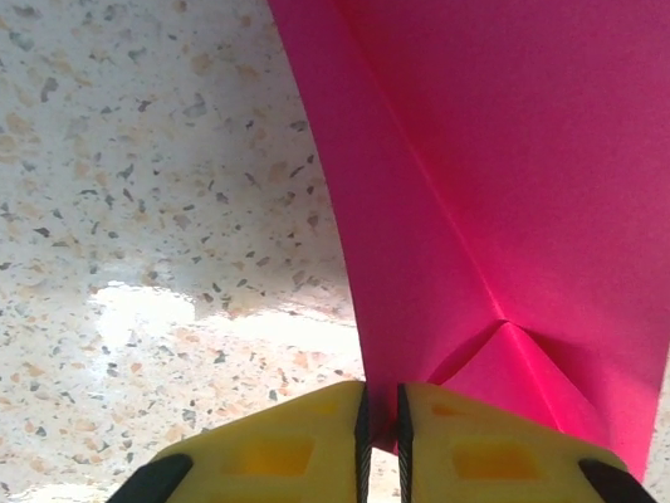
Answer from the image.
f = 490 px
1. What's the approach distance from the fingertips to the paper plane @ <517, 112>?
~1.6 inches.
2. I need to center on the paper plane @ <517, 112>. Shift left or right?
Right.
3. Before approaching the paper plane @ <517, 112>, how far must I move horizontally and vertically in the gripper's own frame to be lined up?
1.1 inches to the right, 1.8 inches up.
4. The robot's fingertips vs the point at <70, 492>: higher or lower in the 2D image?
Higher.
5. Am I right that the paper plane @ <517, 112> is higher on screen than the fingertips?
Yes.
